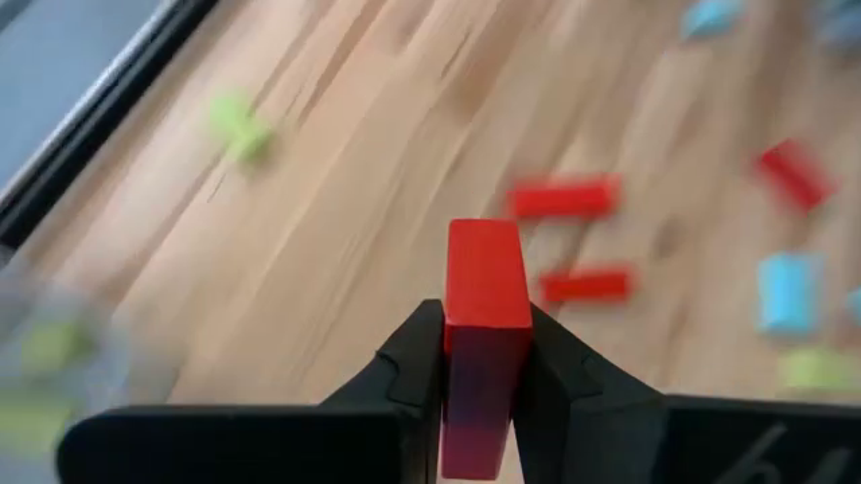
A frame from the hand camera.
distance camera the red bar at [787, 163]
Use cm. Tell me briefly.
39.0 centimetres from the camera.
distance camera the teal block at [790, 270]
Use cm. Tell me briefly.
37.1 centimetres from the camera.
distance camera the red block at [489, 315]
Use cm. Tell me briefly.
8.0 centimetres from the camera.
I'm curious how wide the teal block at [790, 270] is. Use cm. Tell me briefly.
Maybe 5.0 centimetres.
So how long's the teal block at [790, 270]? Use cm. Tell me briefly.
About 7.1 centimetres.
